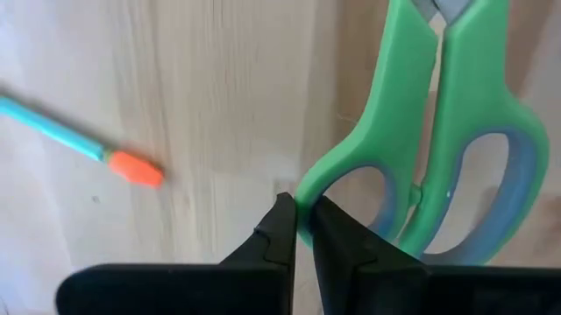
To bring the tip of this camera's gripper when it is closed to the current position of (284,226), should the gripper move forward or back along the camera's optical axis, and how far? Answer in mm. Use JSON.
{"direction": "back", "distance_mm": 33}

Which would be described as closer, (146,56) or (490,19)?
(490,19)

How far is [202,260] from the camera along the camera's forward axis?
155mm

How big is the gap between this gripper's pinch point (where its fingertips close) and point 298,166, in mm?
27

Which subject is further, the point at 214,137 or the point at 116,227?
the point at 116,227

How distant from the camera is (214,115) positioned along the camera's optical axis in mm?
127

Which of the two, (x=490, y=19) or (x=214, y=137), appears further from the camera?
(x=214, y=137)

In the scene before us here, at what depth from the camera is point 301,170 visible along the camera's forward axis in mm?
132

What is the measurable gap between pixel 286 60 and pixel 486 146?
3.63 inches

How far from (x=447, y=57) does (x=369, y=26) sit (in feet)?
0.114

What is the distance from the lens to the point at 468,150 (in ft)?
0.396

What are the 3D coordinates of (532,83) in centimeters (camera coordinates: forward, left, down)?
(11.0, -9.8, -3.0)

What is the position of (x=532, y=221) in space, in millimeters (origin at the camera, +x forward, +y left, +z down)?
(129, -115, 28)

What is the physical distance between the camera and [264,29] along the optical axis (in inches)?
4.47

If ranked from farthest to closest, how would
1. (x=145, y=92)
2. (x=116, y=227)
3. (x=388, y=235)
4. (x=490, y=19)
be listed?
(x=116, y=227), (x=145, y=92), (x=388, y=235), (x=490, y=19)

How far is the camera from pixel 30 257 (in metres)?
0.166

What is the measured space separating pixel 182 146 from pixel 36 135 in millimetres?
75

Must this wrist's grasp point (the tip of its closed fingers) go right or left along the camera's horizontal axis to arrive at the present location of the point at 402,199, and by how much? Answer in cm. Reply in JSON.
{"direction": "right", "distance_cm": 3.3}

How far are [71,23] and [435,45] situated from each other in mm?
143

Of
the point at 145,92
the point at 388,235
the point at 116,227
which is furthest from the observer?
the point at 116,227

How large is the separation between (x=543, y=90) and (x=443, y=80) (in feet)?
0.182

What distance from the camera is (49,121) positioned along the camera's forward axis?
134 millimetres

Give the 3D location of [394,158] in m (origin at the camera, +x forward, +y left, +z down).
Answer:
(0.095, -0.038, 0.000)

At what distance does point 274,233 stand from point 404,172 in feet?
0.174

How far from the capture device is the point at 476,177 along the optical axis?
12.4 centimetres

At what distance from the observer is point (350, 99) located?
0.390 feet

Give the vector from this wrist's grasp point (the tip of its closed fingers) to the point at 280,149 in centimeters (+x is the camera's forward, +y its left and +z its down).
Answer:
(2.0, 1.1, -2.4)
